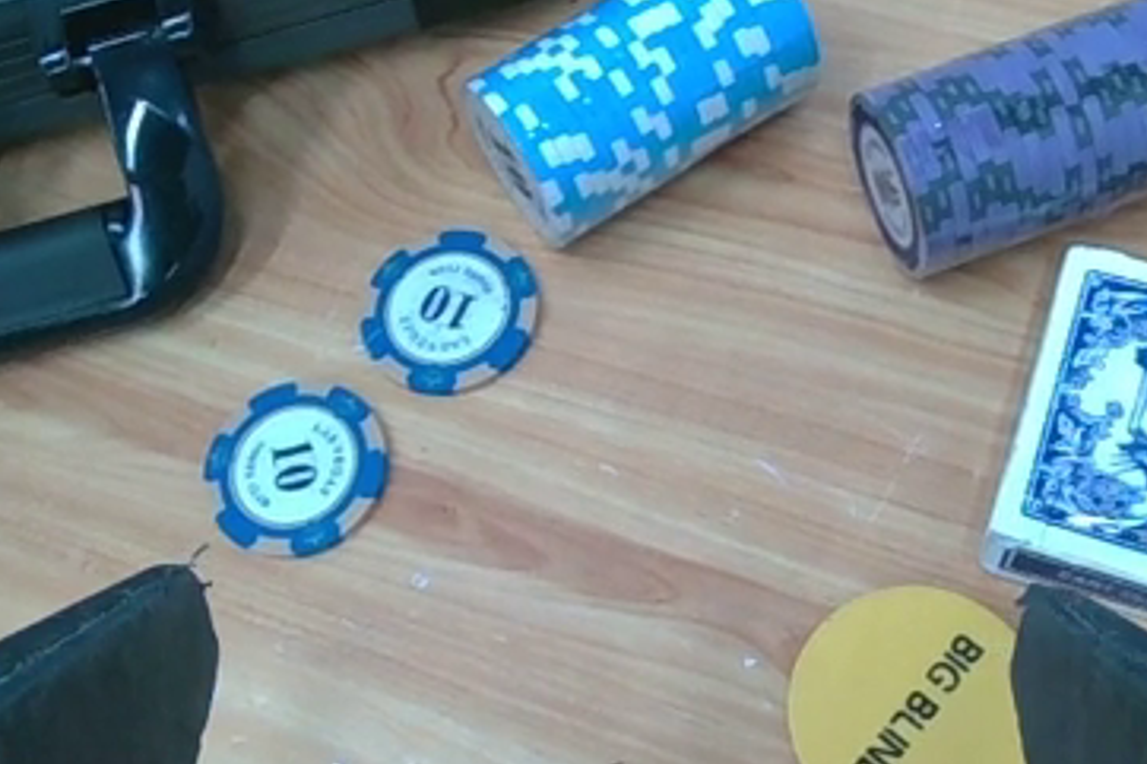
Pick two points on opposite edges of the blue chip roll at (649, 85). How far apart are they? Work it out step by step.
Real span ≈ 3.8 cm
Edges: (599, 4), (696, 163)
Span in pixels = √((696 − 599)² + (163 − 4)²) = 186 px
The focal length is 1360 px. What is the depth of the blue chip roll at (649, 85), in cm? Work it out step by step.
Distance = focal length × real span / span in pixels = 1360 × 3.8 / 186 = 27.8 cm
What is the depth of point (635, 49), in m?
0.28
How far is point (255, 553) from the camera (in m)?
0.28
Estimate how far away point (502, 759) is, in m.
0.26
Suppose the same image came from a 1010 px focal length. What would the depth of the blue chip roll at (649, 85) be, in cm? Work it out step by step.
Distance = focal length × real span / span in pixels = 1010 × 3.8 / 186 = 20.6 cm
